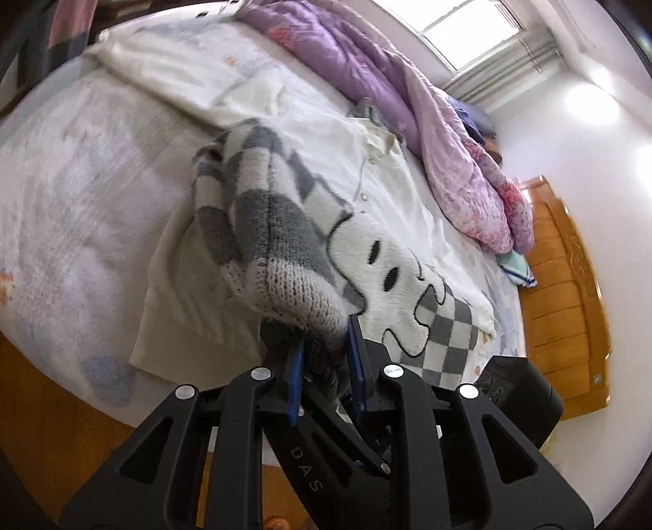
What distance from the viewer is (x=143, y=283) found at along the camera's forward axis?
18.5 cm

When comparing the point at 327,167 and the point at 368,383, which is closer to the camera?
the point at 368,383

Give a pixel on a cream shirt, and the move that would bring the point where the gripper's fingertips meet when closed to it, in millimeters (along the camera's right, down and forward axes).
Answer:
(391, 175), offset (144, -231, 397)

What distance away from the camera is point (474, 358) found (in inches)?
21.33

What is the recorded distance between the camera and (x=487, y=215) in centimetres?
80.0

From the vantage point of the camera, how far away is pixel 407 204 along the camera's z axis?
53.6 centimetres

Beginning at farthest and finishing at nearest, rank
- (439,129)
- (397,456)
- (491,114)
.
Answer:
(491,114) > (439,129) > (397,456)

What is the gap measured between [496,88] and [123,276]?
3.623 meters

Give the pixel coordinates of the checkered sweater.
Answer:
(387, 261)

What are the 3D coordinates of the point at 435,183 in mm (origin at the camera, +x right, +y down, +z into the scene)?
(356, -261, 743)

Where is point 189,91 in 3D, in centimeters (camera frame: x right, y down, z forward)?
(-20.5, -25.2, 25.7)

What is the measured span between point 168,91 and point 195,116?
0.069 meters

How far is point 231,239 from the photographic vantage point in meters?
0.107

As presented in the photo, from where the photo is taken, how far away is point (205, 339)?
0.677 ft

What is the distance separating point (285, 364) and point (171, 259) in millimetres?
185

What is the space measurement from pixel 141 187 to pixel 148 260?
0.086 meters

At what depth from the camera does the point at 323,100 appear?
1.720 ft

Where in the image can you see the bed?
(73,196)

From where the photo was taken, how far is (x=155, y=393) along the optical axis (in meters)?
0.158
